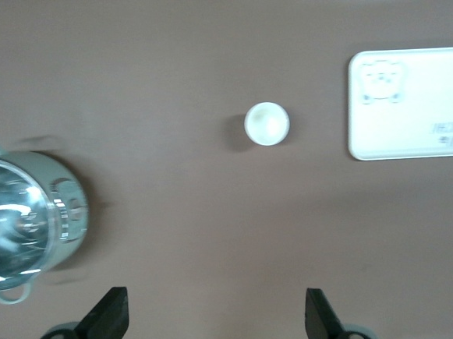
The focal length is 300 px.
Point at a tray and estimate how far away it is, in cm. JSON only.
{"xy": [416, 102], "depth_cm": 63.2}
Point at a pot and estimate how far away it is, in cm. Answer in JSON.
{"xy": [26, 226], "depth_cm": 58.3}
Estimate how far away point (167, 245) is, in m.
0.67
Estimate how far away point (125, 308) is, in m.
0.15
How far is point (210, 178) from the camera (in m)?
0.65
